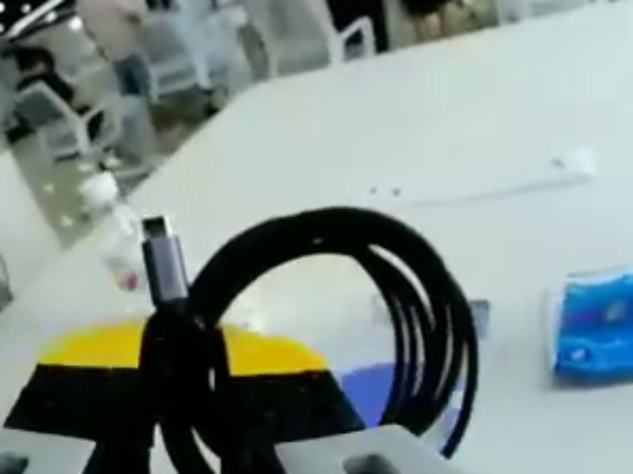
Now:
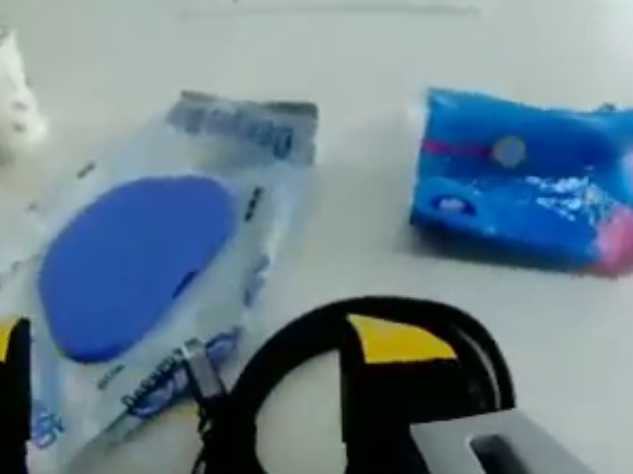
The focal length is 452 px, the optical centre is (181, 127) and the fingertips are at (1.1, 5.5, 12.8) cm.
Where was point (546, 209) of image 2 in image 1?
out of view
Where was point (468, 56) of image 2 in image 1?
[587, 226]
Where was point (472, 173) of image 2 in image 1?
[592, 329]
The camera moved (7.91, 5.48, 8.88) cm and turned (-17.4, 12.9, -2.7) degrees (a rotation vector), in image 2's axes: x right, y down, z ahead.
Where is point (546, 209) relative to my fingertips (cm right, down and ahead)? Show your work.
Match in image 1: out of view, so can't triangulate
Estimated depth ~ 14.5 cm
Right of the camera ~ 15.8 cm
Down from the camera ~ 3.6 cm
Offset = (right, down, depth) - fingertips = (15.8, 3.6, 14.5) - (1.1, 5.5, 12.8) = (14.7, -1.9, 1.7) cm
Would closing now pinch that exact spot? no
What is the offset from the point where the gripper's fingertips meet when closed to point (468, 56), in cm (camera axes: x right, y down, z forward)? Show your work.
Match in image 1: (587, 226)
Lens distortion: too large to triangulate
Estimated depth ~ 26.1 cm
Right of the camera ~ 19.6 cm
Down from the camera ~ -4.9 cm
Offset = (right, down, depth) - fingertips = (19.6, -4.9, 26.1) - (1.1, 5.5, 12.8) = (18.5, -10.4, 13.3) cm
Would closing now pinch that exact spot? no
